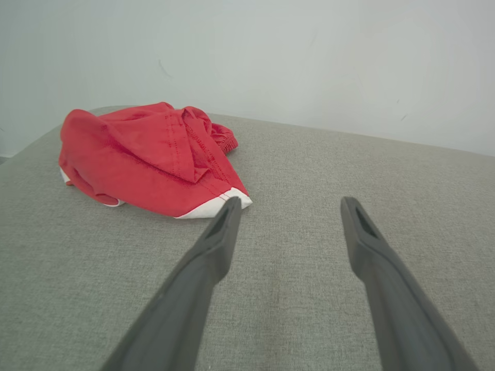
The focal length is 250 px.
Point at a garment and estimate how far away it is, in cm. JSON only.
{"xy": [143, 158], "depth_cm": 21.3}
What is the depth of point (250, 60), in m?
0.52
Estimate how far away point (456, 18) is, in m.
0.48
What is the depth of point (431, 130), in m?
0.63
